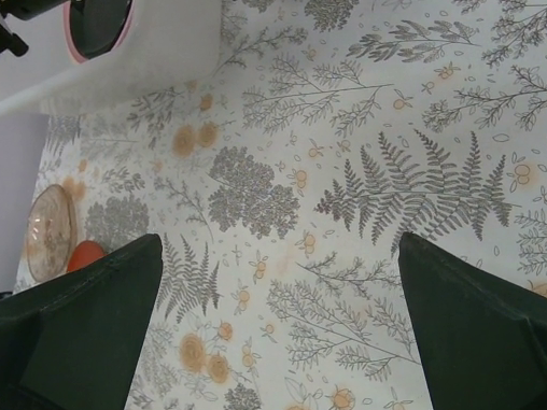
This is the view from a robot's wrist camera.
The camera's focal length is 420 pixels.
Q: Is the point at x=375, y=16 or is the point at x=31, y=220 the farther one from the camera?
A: The point at x=31, y=220.
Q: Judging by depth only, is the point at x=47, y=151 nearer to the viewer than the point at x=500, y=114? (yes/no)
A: No.
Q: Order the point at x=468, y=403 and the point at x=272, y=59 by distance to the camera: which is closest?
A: The point at x=468, y=403.
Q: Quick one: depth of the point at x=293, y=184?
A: Approx. 15.6 inches.
